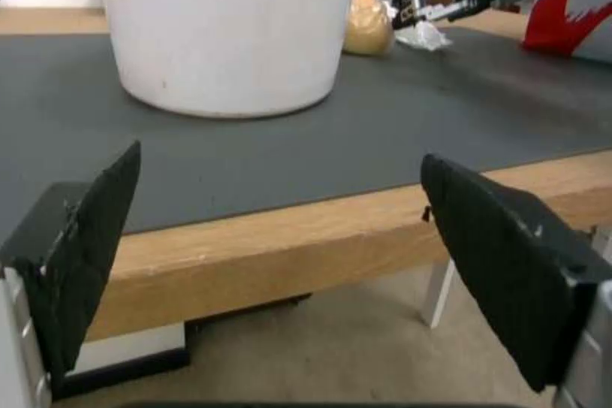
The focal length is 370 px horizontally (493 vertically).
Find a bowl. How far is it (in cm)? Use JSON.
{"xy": [226, 20], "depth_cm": 23.7}
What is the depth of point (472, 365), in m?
1.154
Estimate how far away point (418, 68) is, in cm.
42.7
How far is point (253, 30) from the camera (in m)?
0.243
